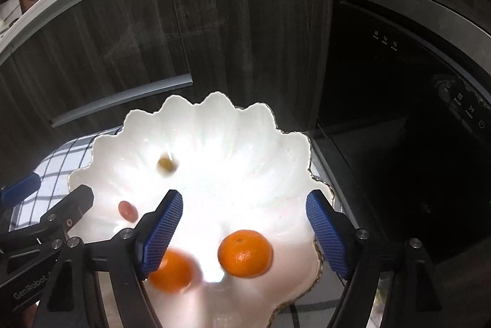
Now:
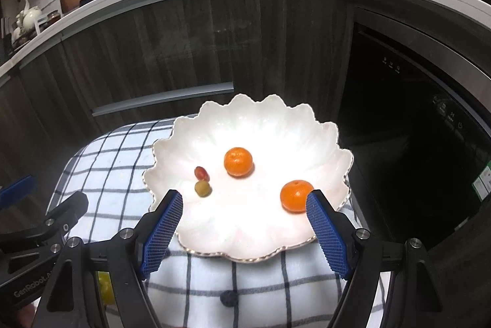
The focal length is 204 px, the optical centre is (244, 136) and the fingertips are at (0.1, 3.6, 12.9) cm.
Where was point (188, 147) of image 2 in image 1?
[111, 174]
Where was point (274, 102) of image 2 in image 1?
[218, 103]
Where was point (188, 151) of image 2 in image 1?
[112, 179]
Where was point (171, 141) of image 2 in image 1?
[90, 169]
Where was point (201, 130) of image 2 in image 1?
[127, 150]
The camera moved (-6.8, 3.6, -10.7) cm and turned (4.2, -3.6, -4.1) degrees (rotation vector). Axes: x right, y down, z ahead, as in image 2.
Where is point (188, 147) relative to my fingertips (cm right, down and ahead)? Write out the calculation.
Same point in image 1: (111, 174)
Lens distortion: too large to triangulate
Depth: about 34.2 cm
Right of the camera: about -9.7 cm
Down from the camera: about 1.9 cm
Offset = (right, down, depth) - fingertips = (-9.7, 1.9, 34.2) - (0.1, 3.6, 12.9) = (-9.8, -1.7, 21.3) cm
If I closed now, would that point be between the fingertips? no
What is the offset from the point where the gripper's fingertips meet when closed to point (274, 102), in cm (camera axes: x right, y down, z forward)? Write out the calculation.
Same point in image 1: (218, 103)
Lens distortion: small
Without the rotation = (218, 103) rotated by (-4.2, 3.6, 4.1) degrees = (233, 117)
Shift in x = 233 - 274 = -41 px
Pixels from centre = 233 - 244 = -11 px
Depth = (focal length * move right - pixels from centre * move ahead) / shift = (204 * (-6.8) - (-11) * (-10.7)) / (-41) = (-1387.2 - 117.7) / (-41) = -1504.9 / (-41) = 36.7 cm
Right of the camera: about 5.6 cm
Down from the camera: about -6.2 cm
Offset = (right, down, depth) - fingertips = (5.6, -6.2, 36.7) - (0.1, 3.6, 12.9) = (5.5, -9.8, 23.8) cm
If I closed now, would that point be between the fingertips? no
